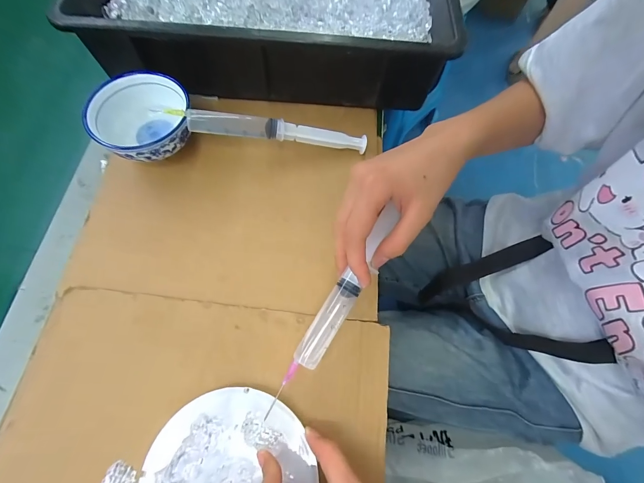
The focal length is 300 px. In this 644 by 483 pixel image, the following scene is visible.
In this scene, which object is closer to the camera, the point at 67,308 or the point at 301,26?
the point at 67,308

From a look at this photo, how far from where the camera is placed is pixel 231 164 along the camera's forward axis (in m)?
0.34

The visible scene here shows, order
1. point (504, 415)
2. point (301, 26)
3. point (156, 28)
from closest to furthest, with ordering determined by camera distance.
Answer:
point (156, 28) → point (504, 415) → point (301, 26)

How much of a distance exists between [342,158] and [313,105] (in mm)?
93

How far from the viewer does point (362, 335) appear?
11.02 inches

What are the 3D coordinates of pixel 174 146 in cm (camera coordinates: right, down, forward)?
(-15.0, -9.7, 30.9)

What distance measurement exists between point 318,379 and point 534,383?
258 mm

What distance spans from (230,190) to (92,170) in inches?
6.38

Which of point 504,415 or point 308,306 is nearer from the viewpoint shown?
point 308,306

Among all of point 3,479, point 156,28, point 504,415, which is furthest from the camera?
point 504,415

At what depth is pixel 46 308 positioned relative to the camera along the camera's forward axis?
0.29 meters

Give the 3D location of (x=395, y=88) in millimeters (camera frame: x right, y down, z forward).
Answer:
(84, -175, 348)

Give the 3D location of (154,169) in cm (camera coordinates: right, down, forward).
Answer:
(-18.8, -8.0, 34.0)

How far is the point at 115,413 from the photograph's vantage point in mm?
251

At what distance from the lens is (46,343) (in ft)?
0.88

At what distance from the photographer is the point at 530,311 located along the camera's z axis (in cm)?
35.4

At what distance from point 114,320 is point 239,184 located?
0.18m

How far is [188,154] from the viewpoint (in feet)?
1.12

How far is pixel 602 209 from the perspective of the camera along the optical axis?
0.25 meters

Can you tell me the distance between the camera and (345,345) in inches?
10.92

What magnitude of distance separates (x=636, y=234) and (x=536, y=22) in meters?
1.98

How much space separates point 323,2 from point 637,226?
0.45 metres
